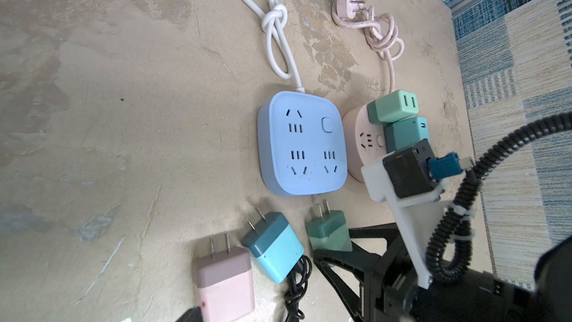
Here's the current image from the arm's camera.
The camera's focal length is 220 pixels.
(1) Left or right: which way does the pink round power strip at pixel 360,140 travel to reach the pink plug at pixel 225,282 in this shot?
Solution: left
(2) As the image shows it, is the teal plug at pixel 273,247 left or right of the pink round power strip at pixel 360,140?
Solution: left
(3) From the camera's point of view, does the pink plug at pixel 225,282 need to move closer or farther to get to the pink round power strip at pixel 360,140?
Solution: farther
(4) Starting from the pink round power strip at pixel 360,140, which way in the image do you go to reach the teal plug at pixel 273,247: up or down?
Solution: down
